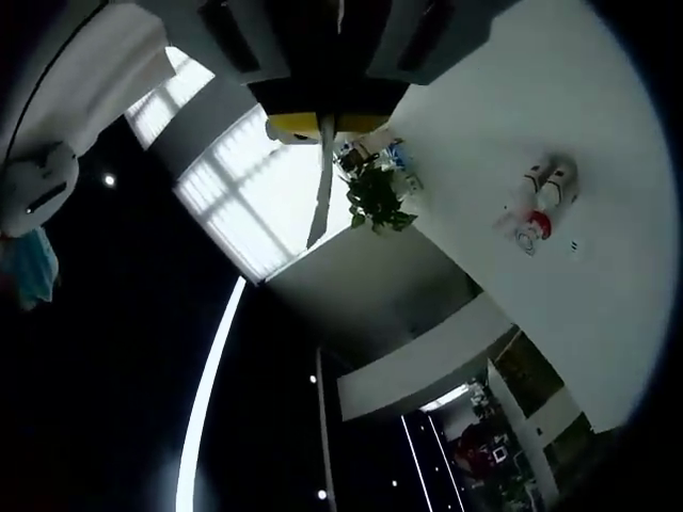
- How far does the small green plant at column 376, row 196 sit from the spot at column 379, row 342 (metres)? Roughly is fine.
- 3.0 meters
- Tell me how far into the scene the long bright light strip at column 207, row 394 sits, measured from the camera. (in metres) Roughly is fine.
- 1.1 meters
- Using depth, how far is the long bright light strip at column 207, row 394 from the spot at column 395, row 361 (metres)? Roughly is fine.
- 2.1 meters
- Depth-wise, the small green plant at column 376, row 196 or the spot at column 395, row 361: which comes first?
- the small green plant at column 376, row 196
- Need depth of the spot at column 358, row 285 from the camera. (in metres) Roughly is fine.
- 2.9 meters
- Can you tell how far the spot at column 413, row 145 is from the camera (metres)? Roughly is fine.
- 0.8 meters
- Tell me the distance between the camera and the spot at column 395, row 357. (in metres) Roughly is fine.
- 2.5 meters
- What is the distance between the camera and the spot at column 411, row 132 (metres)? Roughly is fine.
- 0.7 meters
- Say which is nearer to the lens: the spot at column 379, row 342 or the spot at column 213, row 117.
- the spot at column 213, row 117
